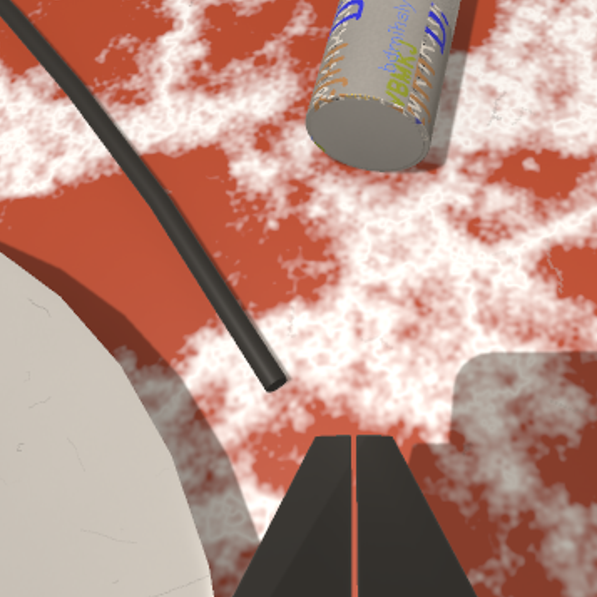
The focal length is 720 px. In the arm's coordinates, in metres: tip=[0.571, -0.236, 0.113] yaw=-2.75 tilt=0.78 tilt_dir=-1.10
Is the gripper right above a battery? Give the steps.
Battery: at (390, 42)
Spot straight below the gripper: (373, 502)
Gap right in the image ≈ 0.006 m
Gap up in the image ≈ 0.083 m
Image right, in the arm's axes = (cos(yaw), sin(yaw)) = (cos(-2.75), sin(-2.75)) = (-0.924, -0.382)
Image up, in the arm's axes = (-sin(yaw), cos(yaw)) = (0.382, -0.924)
Move = gap right * image right + gap up * image up = 0.006 * (-0.924, -0.382) + 0.083 * (0.382, -0.924) = (0.026, -0.079) m
Goal = tip + move = (0.571, -0.236) + (0.026, -0.079) = (0.597, -0.315) m
Distance to move = sqrt(0.026^2 + (-0.079)^2) = 0.083 m
Lined up (within 0.02 m)? 0.083 >= 0.02, so no
